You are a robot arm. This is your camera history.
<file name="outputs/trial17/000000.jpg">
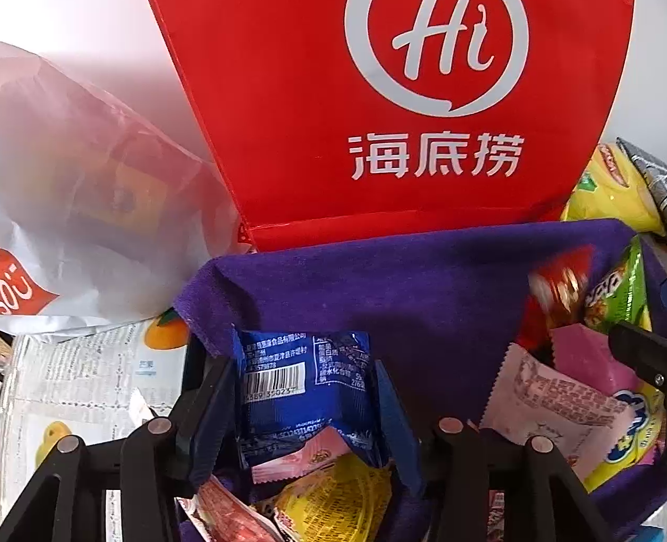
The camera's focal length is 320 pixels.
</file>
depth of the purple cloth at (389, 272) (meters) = 0.20
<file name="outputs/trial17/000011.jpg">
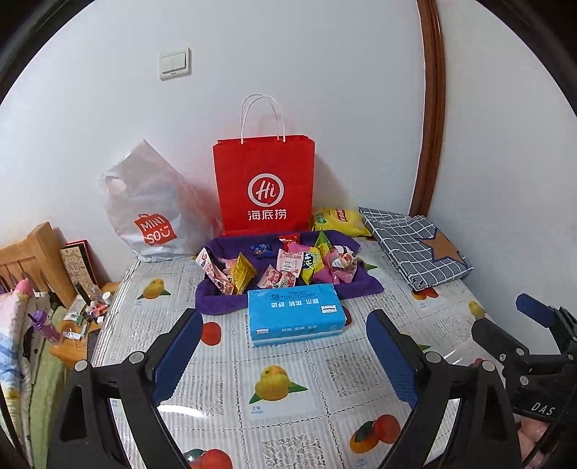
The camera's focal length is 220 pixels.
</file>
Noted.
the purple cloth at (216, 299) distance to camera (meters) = 0.39
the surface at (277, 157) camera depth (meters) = 0.46
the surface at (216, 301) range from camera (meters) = 0.39
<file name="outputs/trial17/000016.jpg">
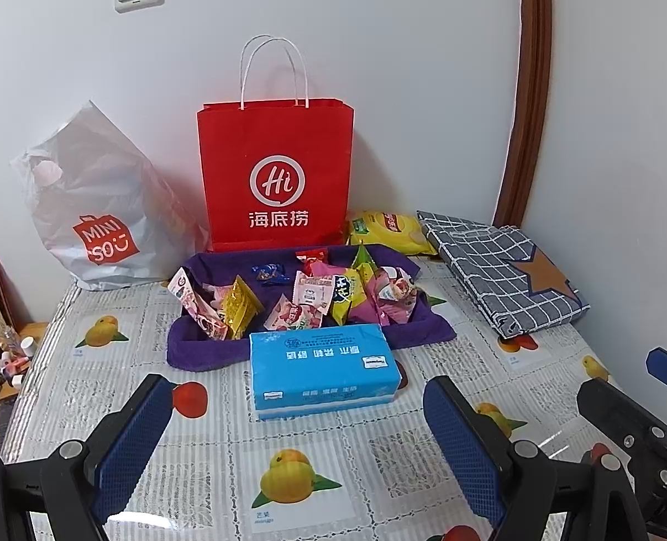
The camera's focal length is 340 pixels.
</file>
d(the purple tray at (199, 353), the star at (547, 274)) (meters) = 0.64
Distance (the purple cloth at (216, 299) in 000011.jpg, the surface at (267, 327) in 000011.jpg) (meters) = 0.12
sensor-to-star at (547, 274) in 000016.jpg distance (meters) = 0.59
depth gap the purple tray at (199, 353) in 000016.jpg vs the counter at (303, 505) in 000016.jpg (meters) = 0.11
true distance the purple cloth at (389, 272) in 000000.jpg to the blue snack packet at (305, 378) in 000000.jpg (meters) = 0.11
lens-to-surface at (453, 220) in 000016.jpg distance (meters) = 0.74
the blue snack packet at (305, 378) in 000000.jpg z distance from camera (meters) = 0.10
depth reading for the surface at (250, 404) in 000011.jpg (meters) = 0.26
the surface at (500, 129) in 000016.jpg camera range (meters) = 0.68
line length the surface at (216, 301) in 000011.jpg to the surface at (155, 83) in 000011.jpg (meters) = 0.59
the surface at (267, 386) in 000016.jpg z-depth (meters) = 0.32
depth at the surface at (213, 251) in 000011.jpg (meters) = 0.52
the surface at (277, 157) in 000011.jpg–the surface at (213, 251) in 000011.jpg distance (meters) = 0.27
